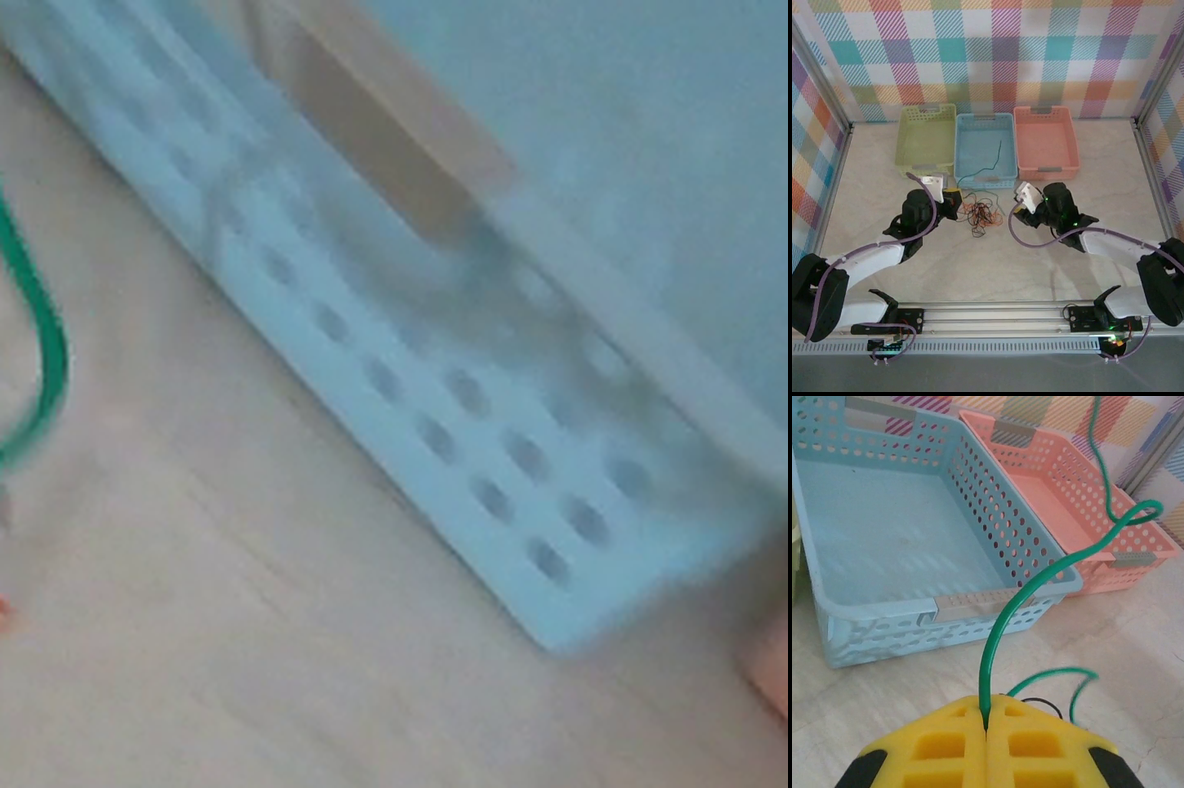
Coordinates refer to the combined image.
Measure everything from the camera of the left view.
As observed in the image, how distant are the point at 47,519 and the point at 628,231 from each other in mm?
162

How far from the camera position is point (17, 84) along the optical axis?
284 millimetres

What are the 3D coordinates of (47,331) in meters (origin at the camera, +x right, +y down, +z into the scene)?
(-0.068, -0.012, 0.250)

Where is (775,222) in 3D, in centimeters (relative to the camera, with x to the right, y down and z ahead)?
(9.4, -4.2, 34.0)

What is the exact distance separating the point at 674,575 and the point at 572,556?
0.73 inches

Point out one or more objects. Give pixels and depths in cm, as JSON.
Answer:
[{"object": "blue basket", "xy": [611, 140], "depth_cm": 33.8}]

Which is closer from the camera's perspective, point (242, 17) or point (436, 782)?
point (242, 17)

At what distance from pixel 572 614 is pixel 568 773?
29mm

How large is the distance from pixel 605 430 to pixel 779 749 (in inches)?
3.55

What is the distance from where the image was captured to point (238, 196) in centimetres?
24.3

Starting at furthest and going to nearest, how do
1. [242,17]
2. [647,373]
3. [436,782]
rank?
[436,782]
[242,17]
[647,373]

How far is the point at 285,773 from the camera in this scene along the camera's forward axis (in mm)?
215

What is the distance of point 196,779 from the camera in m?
0.21

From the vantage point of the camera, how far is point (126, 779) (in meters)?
0.20

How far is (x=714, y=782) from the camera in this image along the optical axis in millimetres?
244

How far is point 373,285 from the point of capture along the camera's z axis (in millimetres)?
228

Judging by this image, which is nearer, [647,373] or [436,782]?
[647,373]

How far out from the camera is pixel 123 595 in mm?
223
